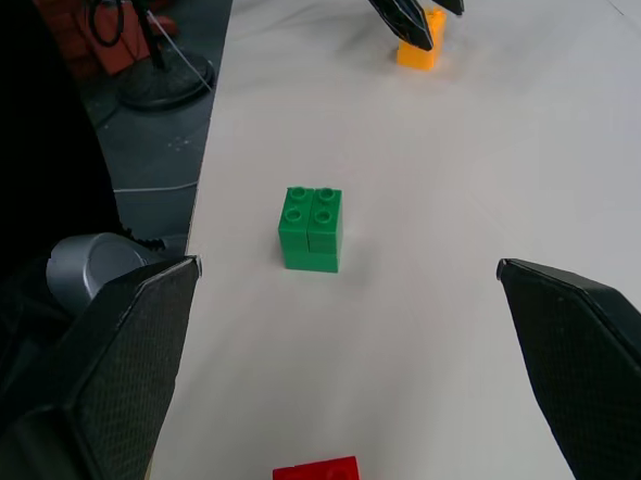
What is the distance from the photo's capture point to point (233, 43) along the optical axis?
0.398 metres

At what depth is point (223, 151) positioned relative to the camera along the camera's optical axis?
0.312m

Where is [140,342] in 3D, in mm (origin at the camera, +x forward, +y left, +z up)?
(69, 29, -16)

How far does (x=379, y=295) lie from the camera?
228mm

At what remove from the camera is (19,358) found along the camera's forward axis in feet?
0.956

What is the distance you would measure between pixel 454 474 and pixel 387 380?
1.82 inches

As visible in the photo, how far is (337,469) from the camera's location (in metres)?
0.139

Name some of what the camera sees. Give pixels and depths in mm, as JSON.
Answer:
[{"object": "green cube", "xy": [311, 230], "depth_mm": 209}, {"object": "yellow-orange cube", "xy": [416, 55], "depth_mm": 340}]

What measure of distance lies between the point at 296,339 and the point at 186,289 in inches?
5.07

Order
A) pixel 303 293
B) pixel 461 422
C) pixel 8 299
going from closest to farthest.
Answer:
pixel 461 422
pixel 303 293
pixel 8 299

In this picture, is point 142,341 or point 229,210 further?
point 229,210

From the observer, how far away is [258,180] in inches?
11.33

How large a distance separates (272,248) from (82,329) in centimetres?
18.9

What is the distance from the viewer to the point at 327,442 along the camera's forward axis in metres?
0.181

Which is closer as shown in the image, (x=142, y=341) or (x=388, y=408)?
(x=142, y=341)

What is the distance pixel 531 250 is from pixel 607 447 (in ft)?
0.620

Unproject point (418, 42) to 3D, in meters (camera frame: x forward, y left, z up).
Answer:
(0.315, -0.073, 0.146)

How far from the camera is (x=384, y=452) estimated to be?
178mm
